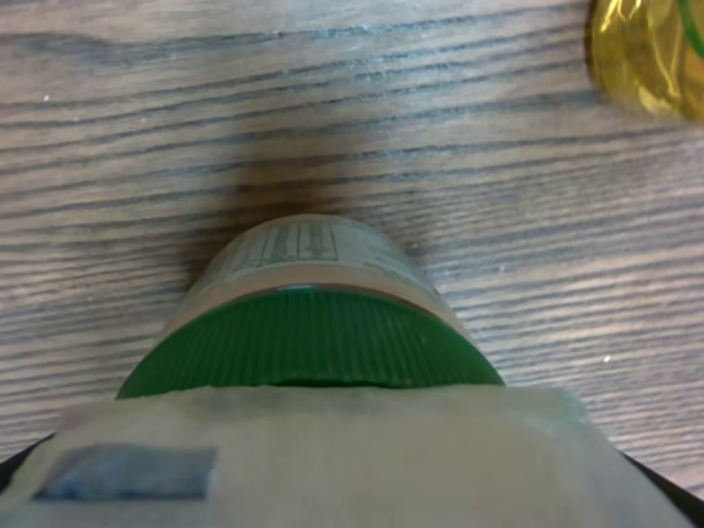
how far is pixel (313, 151) from pixel (52, 140) in real life
Answer: About 2.6 in.
the camera and pixel (125, 226) more than 4 in apart?
Answer: Yes.
Need the closer of pixel (52, 140) and pixel (568, 308) to the camera.
Answer: Pixel (52, 140).
Give me the range from the camera to pixel (407, 194).
Answer: About 5.0 in.
What's the range from the camera to pixel (449, 264)?
Answer: About 5.3 in.
